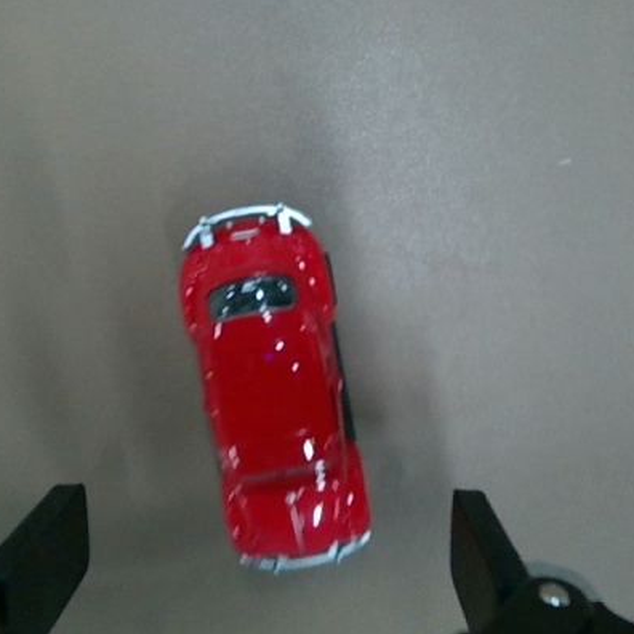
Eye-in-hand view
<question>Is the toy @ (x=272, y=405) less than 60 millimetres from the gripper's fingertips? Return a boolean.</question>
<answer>True</answer>
